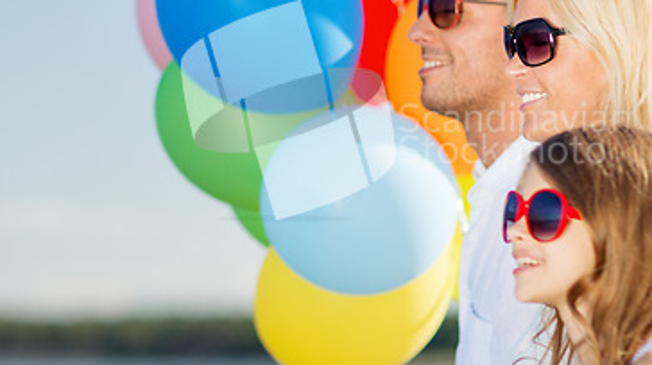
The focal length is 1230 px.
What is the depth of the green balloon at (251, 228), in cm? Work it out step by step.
Edge pixels: (233, 208), (268, 247)
Real size ~ 13.5 cm
Apparent size = sqrt((268 - 233)**2 + (247 - 208)**2) = 52 px
Depth = focal length * real size / apparent size = 1230 * 13.5 / 52 = 319.3 cm
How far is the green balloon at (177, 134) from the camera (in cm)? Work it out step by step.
Edge pixels: (155, 91), (258, 209)
Real size ~ 38.0 cm
Apparent size = sqrt((258 - 155)**2 + (209 - 91)**2) = 157 px
Depth = focal length * real size / apparent size = 1230 * 38.0 / 157 = 297.7 cm
